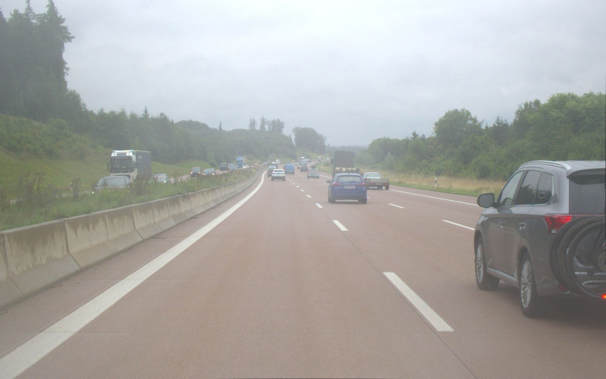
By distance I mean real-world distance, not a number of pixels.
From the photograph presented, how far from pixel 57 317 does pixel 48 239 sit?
331 centimetres

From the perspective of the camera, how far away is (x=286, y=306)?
12232 mm

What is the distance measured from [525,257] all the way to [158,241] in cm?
1254

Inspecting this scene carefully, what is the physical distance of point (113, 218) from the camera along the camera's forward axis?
19459 millimetres

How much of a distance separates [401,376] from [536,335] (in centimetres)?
250

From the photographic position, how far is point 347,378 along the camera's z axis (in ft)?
26.4

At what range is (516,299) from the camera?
39.8 ft

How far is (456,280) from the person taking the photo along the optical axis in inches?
602

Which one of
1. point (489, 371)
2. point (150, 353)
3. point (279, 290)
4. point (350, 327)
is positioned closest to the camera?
point (489, 371)

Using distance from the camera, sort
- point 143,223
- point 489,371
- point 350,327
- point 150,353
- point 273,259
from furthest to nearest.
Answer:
point 143,223 > point 273,259 > point 350,327 > point 150,353 > point 489,371

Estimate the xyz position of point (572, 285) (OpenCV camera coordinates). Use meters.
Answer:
(2.45, 0.90, 9.76)

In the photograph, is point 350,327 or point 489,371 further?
point 350,327

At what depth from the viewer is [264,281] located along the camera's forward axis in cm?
1492

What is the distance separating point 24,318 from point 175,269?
5554mm

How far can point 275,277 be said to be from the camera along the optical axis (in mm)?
15696

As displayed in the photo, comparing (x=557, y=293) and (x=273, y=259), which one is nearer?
(x=557, y=293)

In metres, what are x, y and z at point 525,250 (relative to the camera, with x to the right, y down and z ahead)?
(2.49, 0.71, 12.00)

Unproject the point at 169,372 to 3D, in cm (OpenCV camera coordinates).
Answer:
(-100, 141, 821)

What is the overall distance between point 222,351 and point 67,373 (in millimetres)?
1568

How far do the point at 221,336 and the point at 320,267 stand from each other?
23.6 ft

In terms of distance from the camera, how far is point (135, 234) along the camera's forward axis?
2144 centimetres

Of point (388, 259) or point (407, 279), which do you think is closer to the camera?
point (407, 279)

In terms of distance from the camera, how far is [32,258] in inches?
527
